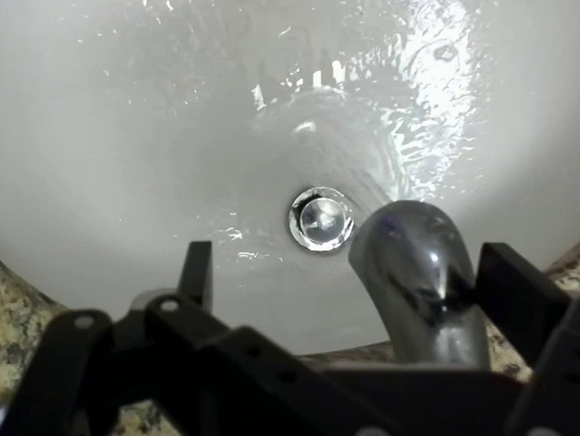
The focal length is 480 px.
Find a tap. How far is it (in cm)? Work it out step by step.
Position in the image: (409, 257)
Edges: (380, 315), (472, 269)
Apparent size = √((472 - 380)² + (315 - 269)²) = 103 px
Physical size ≈ 3.5 cm
Depth = focal length · physical size / apparent size = 480 · 3.5 / 103 = 16.3 cm
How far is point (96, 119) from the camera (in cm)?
24.3
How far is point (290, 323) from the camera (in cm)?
24.8
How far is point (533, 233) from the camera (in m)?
0.243
